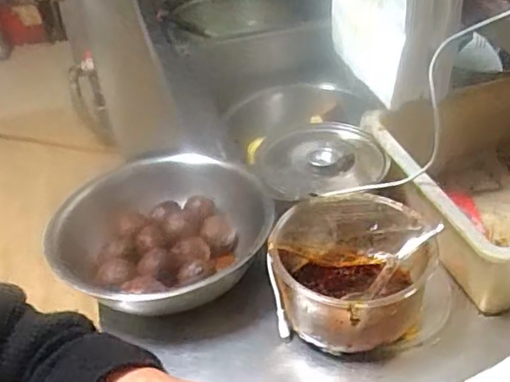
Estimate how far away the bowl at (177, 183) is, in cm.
74.6
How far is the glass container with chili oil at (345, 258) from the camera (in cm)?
66.8
